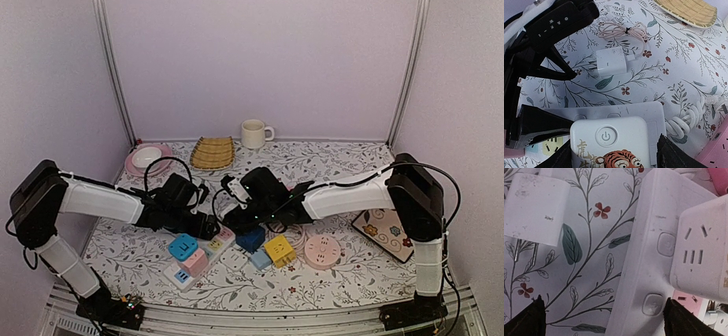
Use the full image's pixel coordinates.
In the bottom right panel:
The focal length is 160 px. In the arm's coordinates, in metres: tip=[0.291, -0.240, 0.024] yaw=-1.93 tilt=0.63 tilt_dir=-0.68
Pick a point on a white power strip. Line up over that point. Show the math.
White power strip: at (650, 274)
Where the gripper would land: (598, 300)
Gap right in the image ≈ 0.028 m
Gap up in the image ≈ 0.023 m
Image right, in the arm's axes = (cos(yaw), sin(yaw)) = (cos(-1.93), sin(-1.93)) = (-0.352, -0.936)
Image up, in the arm's axes = (-sin(yaw), cos(yaw)) = (0.936, -0.352)
Move = gap right × image right + gap up × image up = 0.028 × (-0.352, -0.936) + 0.023 × (0.936, -0.352) = (0.012, -0.034) m
Goal = tip + move = (0.291, -0.240) + (0.012, -0.034) = (0.303, -0.274) m
Length of the move = √(0.012² + (-0.034)²) = 0.036 m
Already lined up (within 0.02 m)? 0.036 ≥ 0.02, so no
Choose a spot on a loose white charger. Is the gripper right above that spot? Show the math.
Loose white charger: at (534, 209)
Where the gripper would land: (598, 300)
Gap right in the image ≈ -0.044 m
Gap up in the image ≈ 0.063 m
Image right, in the arm's axes = (cos(yaw), sin(yaw)) = (cos(-1.93), sin(-1.93)) = (-0.352, -0.936)
Image up, in the arm's axes = (-sin(yaw), cos(yaw)) = (0.936, -0.352)
Move = gap right × image right + gap up × image up = -0.044 × (-0.352, -0.936) + 0.063 × (0.936, -0.352) = (0.074, 0.019) m
Goal = tip + move = (0.291, -0.240) + (0.074, 0.019) = (0.365, -0.221) m
Length of the move = √(0.074² + 0.019²) = 0.076 m
Lined up (within 0.02 m)? 0.076 ≥ 0.02, so no
